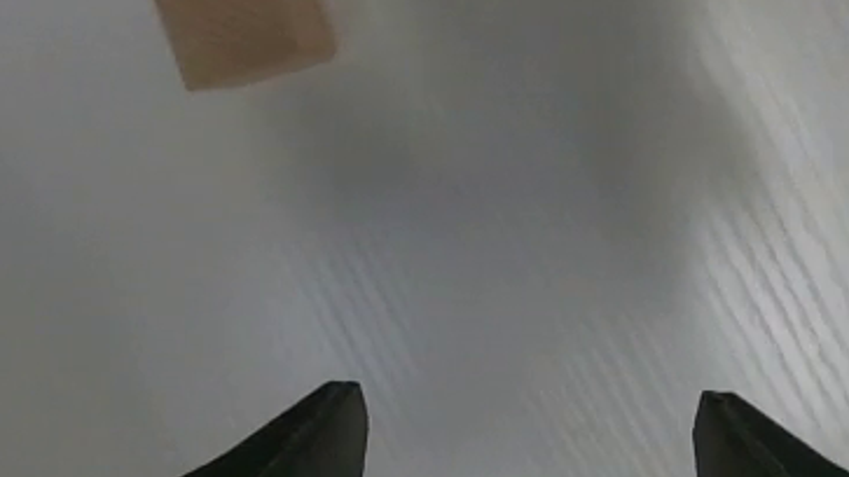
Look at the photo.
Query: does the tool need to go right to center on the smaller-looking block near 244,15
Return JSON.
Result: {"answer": false}
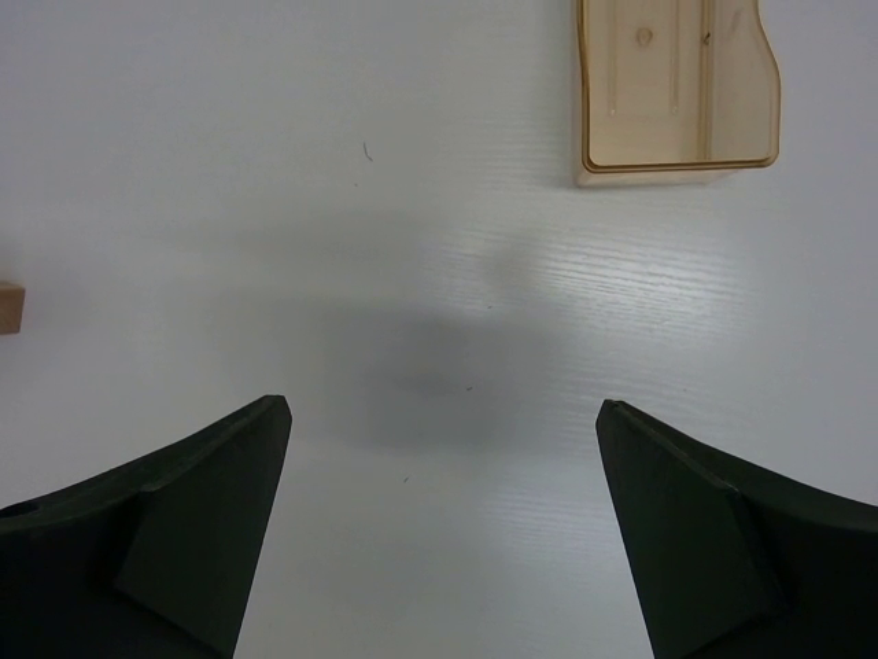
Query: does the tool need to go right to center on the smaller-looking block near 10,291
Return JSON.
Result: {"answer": false}
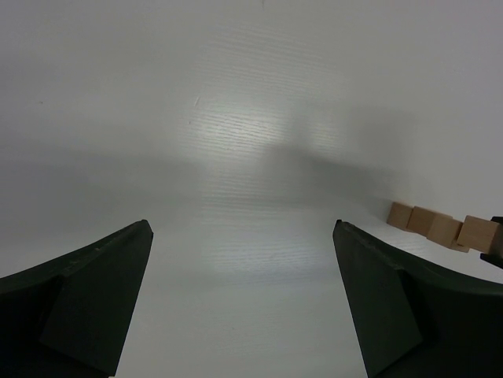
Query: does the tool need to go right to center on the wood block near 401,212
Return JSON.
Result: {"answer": true}
